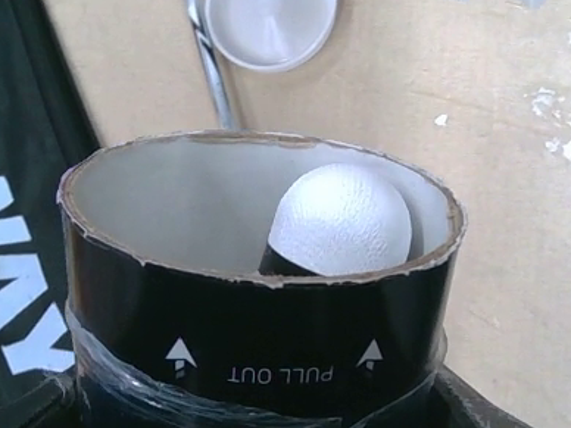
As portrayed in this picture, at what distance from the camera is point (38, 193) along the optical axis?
13.54 inches

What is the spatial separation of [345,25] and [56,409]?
0.25m

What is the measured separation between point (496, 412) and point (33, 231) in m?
0.29

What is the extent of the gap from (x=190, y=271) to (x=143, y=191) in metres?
0.04

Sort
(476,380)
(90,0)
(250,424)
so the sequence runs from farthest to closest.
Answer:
(90,0) → (476,380) → (250,424)

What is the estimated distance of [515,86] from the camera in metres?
0.29

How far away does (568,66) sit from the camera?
287 millimetres

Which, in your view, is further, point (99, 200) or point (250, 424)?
point (99, 200)

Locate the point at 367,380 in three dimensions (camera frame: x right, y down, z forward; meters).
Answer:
(0.012, 0.024, 0.088)

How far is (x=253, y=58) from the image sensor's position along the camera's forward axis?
324 millimetres

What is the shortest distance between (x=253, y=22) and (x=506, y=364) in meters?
0.21

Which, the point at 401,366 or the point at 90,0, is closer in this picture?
the point at 401,366

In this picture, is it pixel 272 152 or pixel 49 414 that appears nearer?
pixel 49 414

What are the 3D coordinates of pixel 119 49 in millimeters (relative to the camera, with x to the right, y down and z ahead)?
(-88, -87, 346)

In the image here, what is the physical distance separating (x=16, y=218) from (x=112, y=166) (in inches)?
10.19

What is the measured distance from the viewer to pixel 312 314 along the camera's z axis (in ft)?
0.27

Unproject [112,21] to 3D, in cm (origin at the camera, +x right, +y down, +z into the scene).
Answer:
(-9.3, -10.3, 34.9)

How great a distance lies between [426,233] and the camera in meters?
0.11

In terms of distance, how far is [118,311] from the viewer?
0.282 ft

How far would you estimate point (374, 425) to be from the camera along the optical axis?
0.09m

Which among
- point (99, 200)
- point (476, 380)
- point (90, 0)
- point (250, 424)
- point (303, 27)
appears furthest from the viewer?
point (90, 0)

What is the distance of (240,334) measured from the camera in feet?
0.27

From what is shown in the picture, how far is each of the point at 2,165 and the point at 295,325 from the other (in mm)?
317
